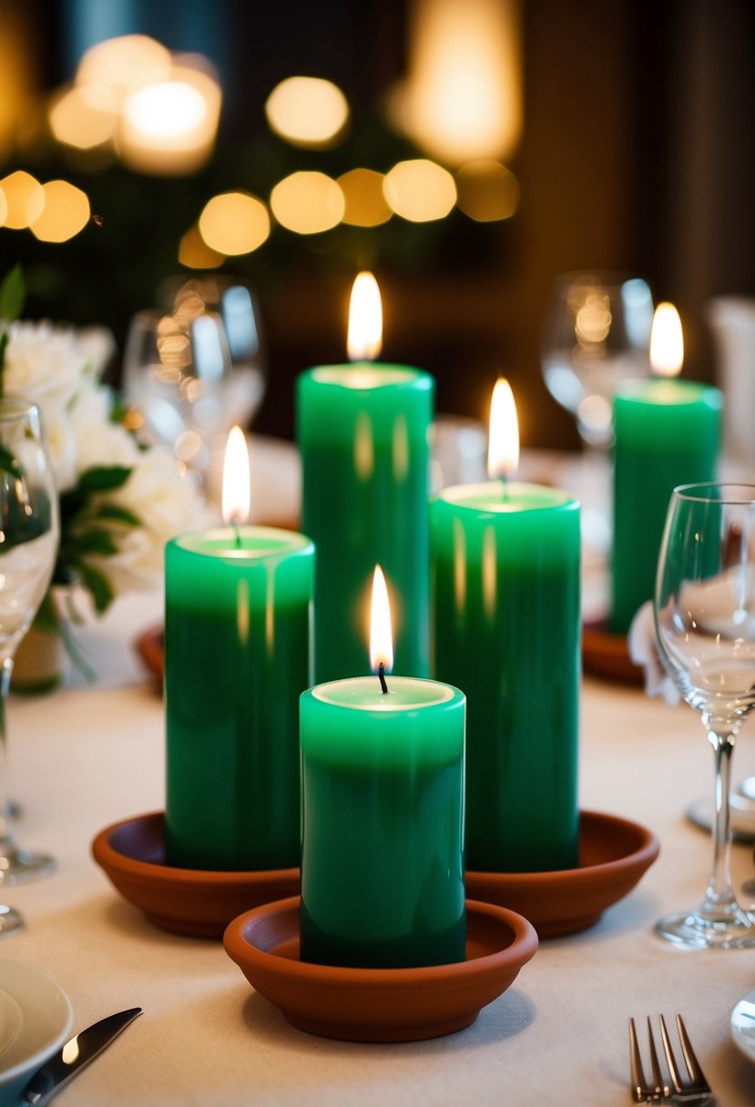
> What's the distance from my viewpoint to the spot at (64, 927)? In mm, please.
Somewhere near 923 millimetres.
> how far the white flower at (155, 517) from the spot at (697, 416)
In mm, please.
They're about 296 millimetres apart.
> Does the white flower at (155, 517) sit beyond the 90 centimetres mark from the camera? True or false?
true
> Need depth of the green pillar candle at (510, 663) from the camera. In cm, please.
Maybe 91.8 centimetres.
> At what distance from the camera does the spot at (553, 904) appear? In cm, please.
Somewhere near 89.4 centimetres.
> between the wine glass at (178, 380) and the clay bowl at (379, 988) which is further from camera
It would be the wine glass.
